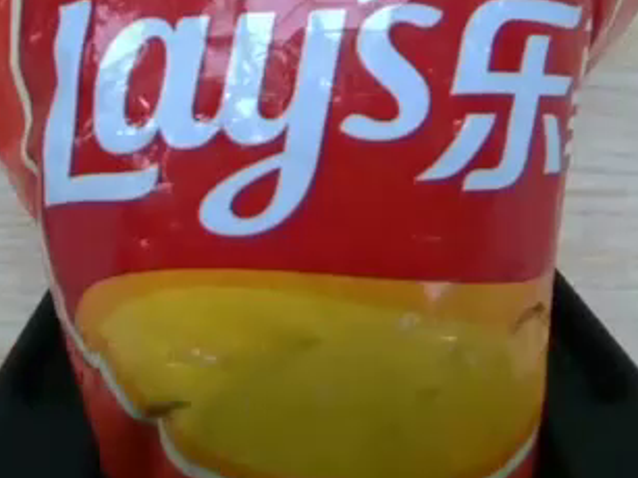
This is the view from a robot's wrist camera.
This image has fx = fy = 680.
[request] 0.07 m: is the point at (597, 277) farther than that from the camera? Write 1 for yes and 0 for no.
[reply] 1
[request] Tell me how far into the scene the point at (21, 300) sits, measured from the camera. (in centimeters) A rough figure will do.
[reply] 16
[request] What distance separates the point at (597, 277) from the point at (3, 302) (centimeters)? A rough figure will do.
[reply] 14
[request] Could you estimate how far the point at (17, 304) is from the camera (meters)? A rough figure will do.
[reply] 0.16
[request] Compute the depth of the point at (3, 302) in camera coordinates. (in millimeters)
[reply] 156
